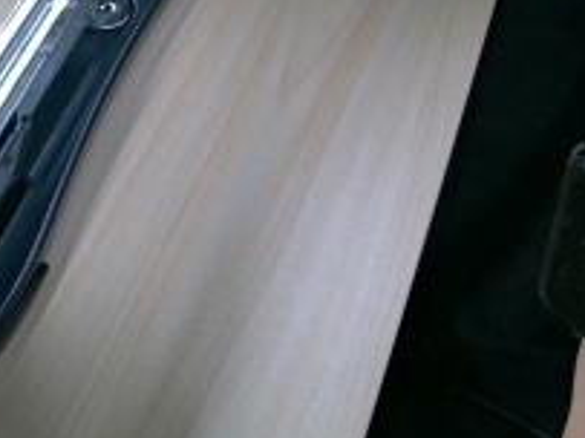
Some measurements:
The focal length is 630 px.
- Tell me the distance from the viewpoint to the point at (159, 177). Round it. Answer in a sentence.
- The camera sees the point at (159, 177) at a depth of 20 cm.
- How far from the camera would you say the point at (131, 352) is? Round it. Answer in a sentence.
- The estimated depth of the point at (131, 352) from the camera is 18 cm.
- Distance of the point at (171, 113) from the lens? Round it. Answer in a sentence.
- From where the picture was taken, the point at (171, 113) is about 21 cm away.
